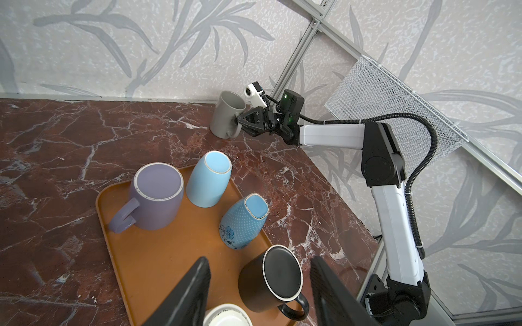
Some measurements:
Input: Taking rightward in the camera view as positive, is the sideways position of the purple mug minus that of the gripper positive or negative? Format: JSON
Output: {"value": "negative"}
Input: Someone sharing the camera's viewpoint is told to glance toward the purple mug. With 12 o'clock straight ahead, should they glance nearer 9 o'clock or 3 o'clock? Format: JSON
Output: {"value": "9 o'clock"}
